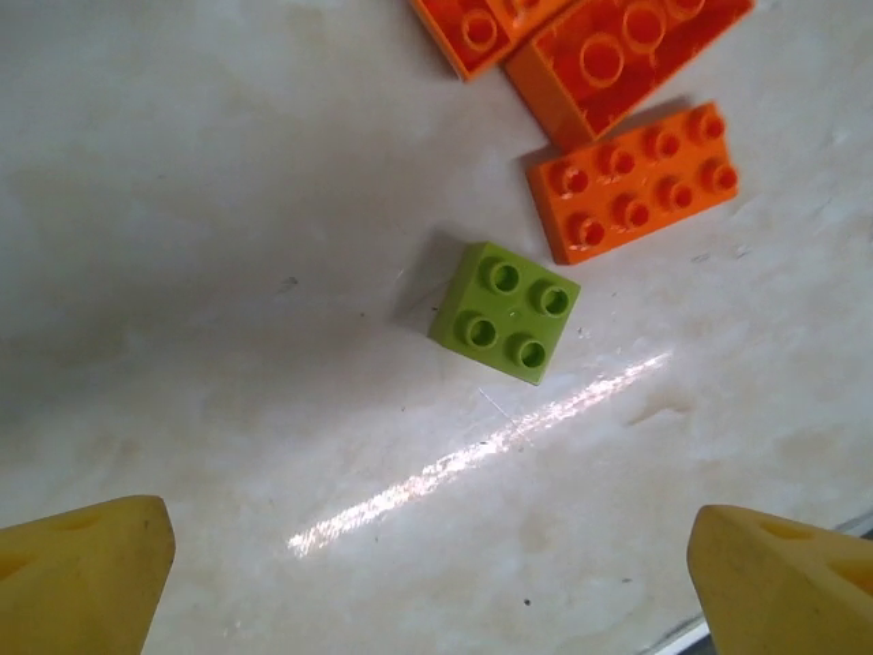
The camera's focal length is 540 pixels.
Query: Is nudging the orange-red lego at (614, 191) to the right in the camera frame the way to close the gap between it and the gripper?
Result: No
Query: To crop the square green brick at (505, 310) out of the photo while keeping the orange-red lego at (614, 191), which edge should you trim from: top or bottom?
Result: Bottom
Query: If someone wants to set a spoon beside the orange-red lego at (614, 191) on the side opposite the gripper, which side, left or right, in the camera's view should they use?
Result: Right
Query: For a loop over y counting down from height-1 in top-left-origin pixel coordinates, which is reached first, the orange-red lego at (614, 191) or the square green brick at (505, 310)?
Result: The square green brick
